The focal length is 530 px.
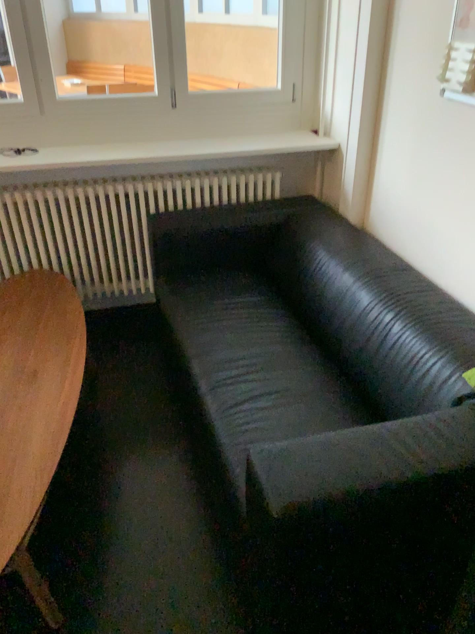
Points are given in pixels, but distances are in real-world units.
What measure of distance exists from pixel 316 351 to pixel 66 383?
866mm

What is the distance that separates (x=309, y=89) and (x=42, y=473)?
2.14m

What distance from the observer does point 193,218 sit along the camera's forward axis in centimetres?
241

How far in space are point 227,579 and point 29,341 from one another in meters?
1.08

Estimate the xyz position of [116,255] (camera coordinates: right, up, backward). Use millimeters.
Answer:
(-629, 287, -2752)

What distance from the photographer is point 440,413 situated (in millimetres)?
1255

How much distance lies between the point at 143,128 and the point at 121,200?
369mm

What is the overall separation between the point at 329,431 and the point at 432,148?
1008 millimetres

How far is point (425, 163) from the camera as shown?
1.83 m

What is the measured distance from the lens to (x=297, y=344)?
74.9 inches

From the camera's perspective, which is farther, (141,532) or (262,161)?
(262,161)

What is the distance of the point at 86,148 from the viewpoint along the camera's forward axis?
251 centimetres

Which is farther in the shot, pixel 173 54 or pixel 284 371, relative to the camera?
pixel 173 54

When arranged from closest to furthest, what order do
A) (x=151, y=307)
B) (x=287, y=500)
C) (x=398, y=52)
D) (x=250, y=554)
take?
(x=287, y=500) → (x=250, y=554) → (x=398, y=52) → (x=151, y=307)

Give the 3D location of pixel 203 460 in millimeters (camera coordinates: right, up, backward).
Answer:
(-106, -474, -1659)

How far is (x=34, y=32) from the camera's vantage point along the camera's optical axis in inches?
90.4

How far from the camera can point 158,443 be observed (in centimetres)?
206

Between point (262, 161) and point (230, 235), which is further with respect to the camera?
point (262, 161)

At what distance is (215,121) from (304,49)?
546 mm

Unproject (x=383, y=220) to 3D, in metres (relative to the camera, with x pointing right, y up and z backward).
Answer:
(0.61, 0.37, -2.19)

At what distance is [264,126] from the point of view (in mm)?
2705

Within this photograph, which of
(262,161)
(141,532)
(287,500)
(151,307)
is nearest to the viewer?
(287,500)

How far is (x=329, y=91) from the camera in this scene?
2.54 metres
